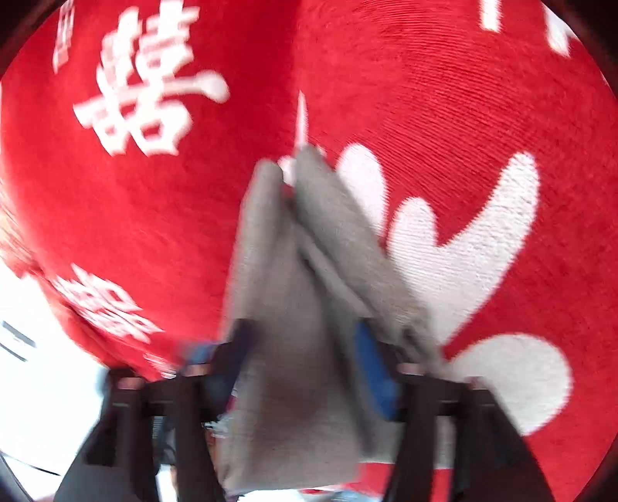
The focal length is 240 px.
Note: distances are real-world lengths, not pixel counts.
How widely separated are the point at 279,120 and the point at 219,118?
66 mm

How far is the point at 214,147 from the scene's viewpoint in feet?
0.754

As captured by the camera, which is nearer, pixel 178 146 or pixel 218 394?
pixel 218 394

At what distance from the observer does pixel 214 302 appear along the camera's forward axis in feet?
1.306

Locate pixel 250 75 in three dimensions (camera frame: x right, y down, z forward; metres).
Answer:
(-0.054, -0.196, 0.185)

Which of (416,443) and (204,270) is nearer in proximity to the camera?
(416,443)

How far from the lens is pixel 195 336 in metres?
0.489

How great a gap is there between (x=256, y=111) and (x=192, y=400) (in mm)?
262

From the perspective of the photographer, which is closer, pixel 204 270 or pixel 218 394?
pixel 218 394

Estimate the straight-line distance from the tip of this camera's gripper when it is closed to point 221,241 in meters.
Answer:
0.231

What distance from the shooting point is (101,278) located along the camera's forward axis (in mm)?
330

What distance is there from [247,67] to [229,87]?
2.9cm

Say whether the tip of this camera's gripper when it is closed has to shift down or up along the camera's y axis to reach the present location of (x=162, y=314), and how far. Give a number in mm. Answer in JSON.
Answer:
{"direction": "down", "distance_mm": 69}

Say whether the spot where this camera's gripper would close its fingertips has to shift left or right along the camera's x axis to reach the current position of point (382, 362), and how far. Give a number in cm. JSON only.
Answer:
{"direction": "right", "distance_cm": 2.8}

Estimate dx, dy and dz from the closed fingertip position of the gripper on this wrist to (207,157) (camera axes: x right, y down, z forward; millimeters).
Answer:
(-108, -157, 105)

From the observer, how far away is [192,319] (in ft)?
1.423

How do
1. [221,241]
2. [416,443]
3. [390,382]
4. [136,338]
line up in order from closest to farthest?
[416,443] < [390,382] < [221,241] < [136,338]

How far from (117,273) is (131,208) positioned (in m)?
0.152

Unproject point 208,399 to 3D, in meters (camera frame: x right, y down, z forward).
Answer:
(-0.033, 0.047, 0.068)

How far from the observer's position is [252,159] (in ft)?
0.840

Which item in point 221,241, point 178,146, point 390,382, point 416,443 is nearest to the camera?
point 416,443

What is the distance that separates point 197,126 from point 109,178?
0.473 ft

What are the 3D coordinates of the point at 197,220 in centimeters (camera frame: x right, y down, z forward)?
(-13.7, -5.6, 28.5)

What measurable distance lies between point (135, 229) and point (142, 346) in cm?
40.5

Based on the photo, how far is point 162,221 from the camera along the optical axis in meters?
0.275

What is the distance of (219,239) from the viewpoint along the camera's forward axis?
31.6 centimetres

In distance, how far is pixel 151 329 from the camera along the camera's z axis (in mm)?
460
